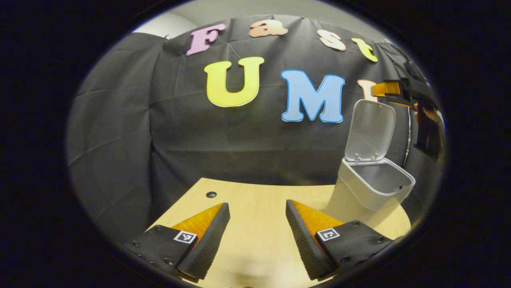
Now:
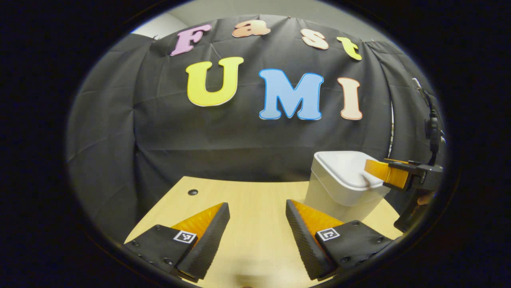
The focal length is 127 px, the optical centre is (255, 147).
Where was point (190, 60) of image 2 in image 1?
[207, 60]
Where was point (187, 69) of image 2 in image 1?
[205, 69]
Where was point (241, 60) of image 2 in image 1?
[261, 60]
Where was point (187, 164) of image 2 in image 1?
[206, 165]
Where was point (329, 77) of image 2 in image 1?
[350, 79]
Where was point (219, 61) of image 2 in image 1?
[239, 61]
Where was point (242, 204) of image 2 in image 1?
[263, 207]
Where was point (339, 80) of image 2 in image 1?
[359, 82]
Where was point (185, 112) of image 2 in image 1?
[204, 112]
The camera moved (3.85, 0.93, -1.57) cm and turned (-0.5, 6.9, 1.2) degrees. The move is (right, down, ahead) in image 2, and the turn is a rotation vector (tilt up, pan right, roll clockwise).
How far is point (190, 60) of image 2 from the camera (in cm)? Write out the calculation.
In image 1: (207, 60)
Lens distortion: too large to triangulate
Estimated depth ≈ 59.5 cm
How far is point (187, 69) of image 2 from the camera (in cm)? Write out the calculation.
In image 1: (205, 69)
Lens distortion: too large to triangulate
Estimated depth ≈ 61.1 cm
